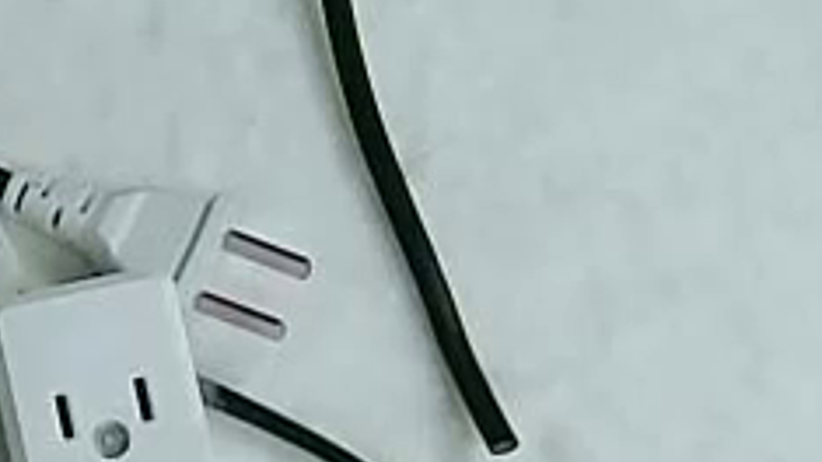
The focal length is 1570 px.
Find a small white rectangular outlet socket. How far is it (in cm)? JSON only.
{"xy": [99, 404], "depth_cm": 23.7}
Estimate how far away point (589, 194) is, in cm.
29.1
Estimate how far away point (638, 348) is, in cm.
28.0
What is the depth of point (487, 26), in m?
0.302
